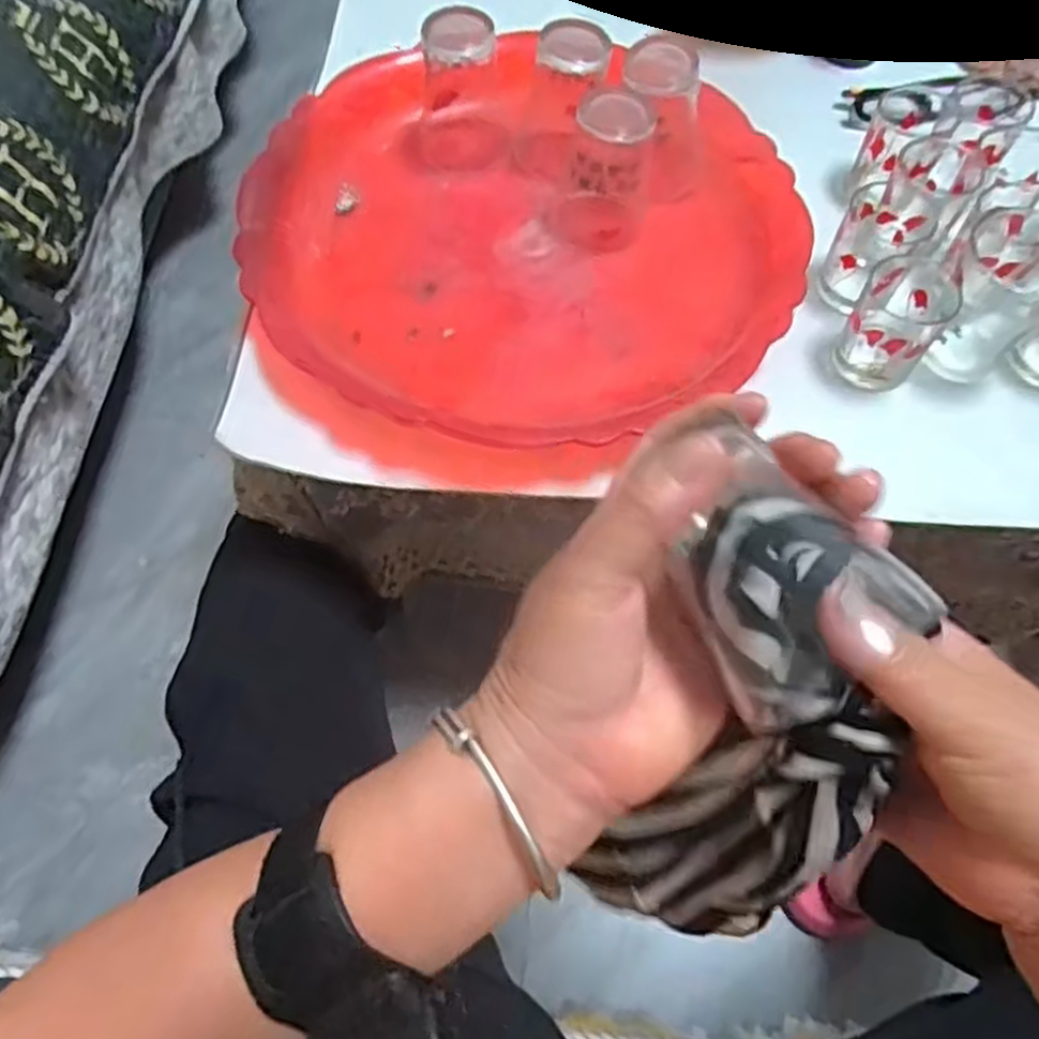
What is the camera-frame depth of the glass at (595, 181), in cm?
51.2
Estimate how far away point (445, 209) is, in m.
0.508
